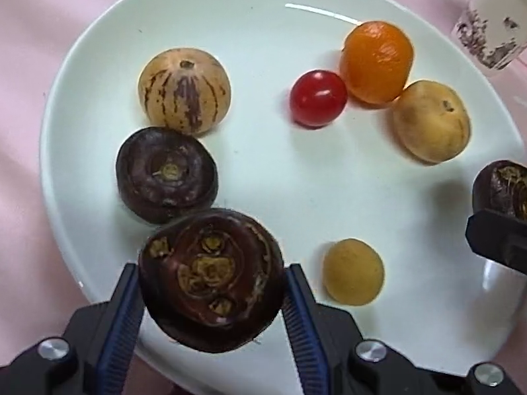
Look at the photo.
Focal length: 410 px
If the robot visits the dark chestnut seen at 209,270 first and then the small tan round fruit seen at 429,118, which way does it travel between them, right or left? right
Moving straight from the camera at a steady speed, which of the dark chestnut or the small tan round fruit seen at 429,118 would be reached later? the small tan round fruit
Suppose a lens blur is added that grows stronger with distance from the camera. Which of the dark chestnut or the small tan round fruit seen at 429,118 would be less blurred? the dark chestnut
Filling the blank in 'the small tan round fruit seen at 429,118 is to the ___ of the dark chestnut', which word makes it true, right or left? right
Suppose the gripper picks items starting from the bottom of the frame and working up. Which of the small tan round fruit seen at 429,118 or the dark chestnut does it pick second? the small tan round fruit
